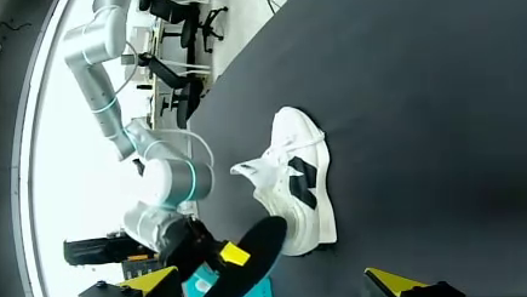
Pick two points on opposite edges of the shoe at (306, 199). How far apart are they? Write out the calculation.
Physical size ≈ 22.3 cm
Opposite edges: (271, 143), (334, 242)
Size in the image = sqrt((334 - 271)^2 + (242 - 143)^2) = 117 px
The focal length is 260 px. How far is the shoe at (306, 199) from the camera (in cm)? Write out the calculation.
Distance = focal length * physical size / size in the image = 260 * 22.3 / 117 = 49.6 cm
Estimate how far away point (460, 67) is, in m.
0.250
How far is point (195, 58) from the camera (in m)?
3.654
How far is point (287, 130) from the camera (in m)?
0.484
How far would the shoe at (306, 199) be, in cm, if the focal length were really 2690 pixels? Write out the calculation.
Distance = focal length * physical size / size in the image = 2690 * 22.3 / 117 = 512.7 cm
